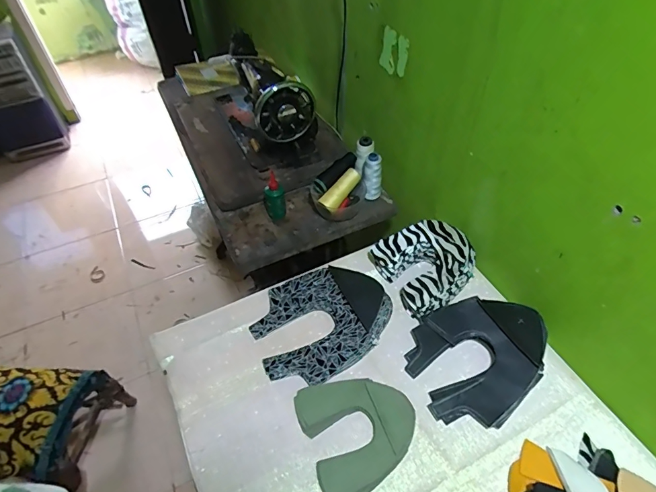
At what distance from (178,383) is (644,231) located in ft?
2.29

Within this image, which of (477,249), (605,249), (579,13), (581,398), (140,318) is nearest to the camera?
(579,13)

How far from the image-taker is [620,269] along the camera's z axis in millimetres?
537

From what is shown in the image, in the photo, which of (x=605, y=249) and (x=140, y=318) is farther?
(x=140, y=318)

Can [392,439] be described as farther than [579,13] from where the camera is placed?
Yes

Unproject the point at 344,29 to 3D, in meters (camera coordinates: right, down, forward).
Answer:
(0.035, -0.463, 0.883)

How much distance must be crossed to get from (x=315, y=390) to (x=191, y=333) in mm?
244

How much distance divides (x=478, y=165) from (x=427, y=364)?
353mm

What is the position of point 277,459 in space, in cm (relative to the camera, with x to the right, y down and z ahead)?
(-7.4, 31.1, 60.0)

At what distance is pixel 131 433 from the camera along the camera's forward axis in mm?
1341

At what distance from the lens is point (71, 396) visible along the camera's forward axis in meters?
1.06

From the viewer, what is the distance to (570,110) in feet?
1.71

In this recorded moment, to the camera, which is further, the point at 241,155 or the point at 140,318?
the point at 140,318

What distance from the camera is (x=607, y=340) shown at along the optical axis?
59.9 cm

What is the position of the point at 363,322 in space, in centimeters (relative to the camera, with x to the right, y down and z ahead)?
(5.9, 12.8, 69.3)

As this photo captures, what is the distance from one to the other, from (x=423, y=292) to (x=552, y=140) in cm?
31.4

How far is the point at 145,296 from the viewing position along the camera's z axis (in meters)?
1.72

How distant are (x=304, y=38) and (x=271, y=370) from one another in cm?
105.9

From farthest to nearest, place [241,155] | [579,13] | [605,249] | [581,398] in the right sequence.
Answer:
1. [241,155]
2. [581,398]
3. [605,249]
4. [579,13]

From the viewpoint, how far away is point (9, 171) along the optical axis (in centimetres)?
211.1

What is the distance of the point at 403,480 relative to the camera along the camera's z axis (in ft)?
1.92

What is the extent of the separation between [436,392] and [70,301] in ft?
5.16

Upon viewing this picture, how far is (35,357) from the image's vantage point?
1.47 meters
